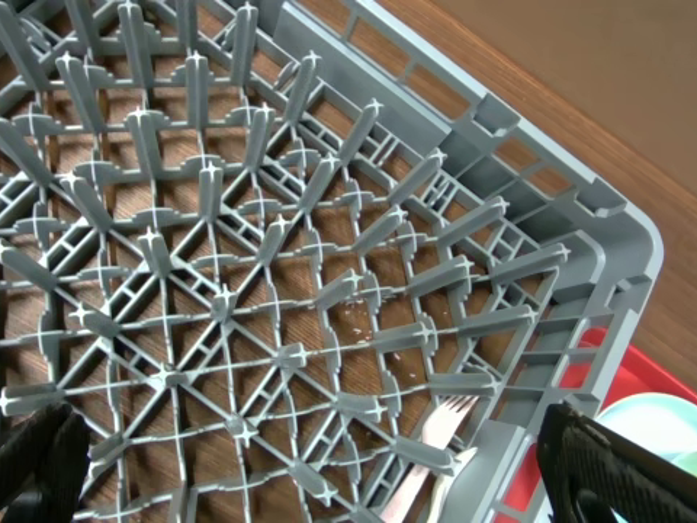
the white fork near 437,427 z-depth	33.5 centimeters.
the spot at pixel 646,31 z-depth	54.7 centimeters.
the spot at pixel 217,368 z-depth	31.3 centimeters.
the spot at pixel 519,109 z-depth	47.3 centimeters.
